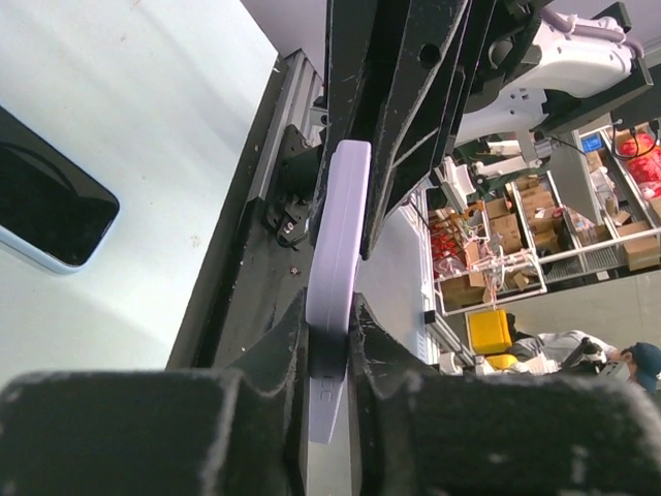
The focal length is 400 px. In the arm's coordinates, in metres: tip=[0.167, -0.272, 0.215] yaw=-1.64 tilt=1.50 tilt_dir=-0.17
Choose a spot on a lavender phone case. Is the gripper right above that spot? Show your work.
Lavender phone case: at (346, 217)
Spot straight below the gripper: (55, 383)
Error right in the image: about -0.026 m (measured parallel to the ground, though from here the point appears right of the landing spot)
Error up in the image: about 0.010 m
Image right, in the arm's axes = (cos(yaw), sin(yaw)) = (cos(-1.64), sin(-1.64)) = (-0.069, -0.998)
Image up, in the arm's axes = (-sin(yaw), cos(yaw)) = (0.998, -0.069)
Move = error right * image right + error up * image up = -0.026 * (-0.069, -0.998) + 0.010 * (0.998, -0.069) = (0.012, 0.025) m
Target = tip + move = (0.167, -0.272) + (0.012, 0.025) = (0.179, -0.247) m
Distance to move = sqrt(0.012^2 + 0.025^2) = 0.028 m
Lined up (within 0.02 m)? 0.028 >= 0.02, so no
